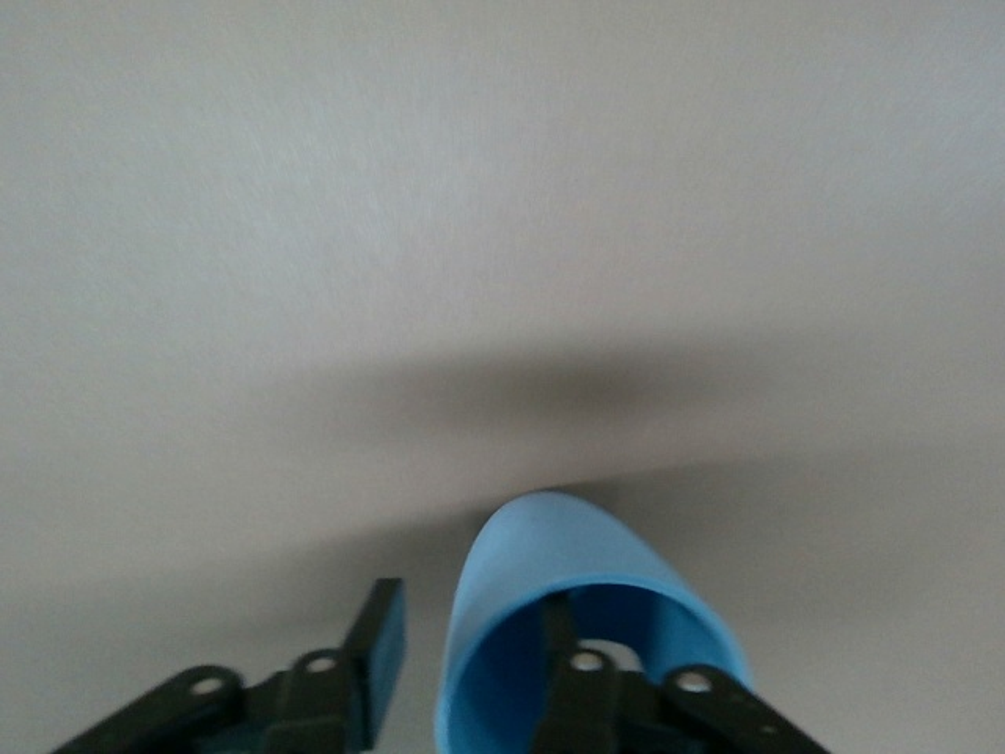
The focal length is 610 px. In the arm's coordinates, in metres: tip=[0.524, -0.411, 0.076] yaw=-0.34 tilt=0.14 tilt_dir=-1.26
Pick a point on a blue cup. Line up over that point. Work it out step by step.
Blue cup: at (550, 542)
Spot straight below the gripper: (469, 613)
Gap right in the picture ≈ 0.022 m
Gap up in the picture ≈ 0.017 m
Picture right, in the arm's axes = (cos(yaw), sin(yaw)) = (cos(-0.34), sin(-0.34)) = (0.943, -0.333)
Picture up, in the arm's axes = (-sin(yaw), cos(yaw)) = (0.333, 0.943)
Move = gap right · picture right + gap up · picture up = 0.022 · (0.943, -0.333) + 0.017 · (0.333, 0.943) = (0.026, 0.009) m
New position = tip + move = (0.524, -0.411) + (0.026, 0.009) = (0.550, -0.402) m
Distance to move = √(0.026² + 0.009²) = 0.028 m
Lined up before the move (within 0.02 m)? 0.028 ≥ 0.02, so no
